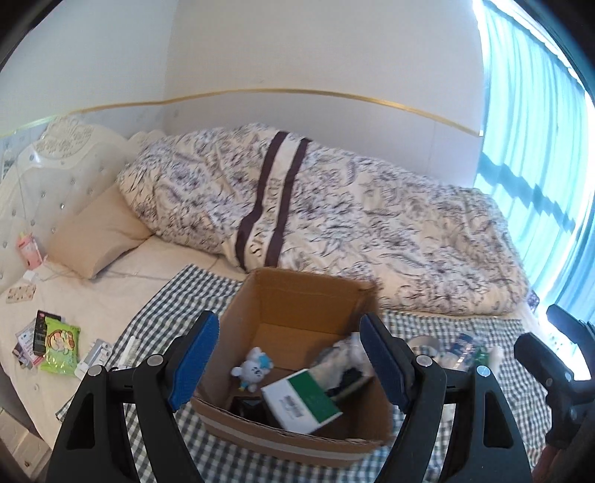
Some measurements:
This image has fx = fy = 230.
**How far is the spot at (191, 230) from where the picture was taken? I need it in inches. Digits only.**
24.4

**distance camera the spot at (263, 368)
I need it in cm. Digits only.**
34.8

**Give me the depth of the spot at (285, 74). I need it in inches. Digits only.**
38.5

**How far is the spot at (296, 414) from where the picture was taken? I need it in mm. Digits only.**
243

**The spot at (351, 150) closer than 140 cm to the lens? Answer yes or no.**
yes

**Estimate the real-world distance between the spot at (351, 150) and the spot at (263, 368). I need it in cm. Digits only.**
113.1

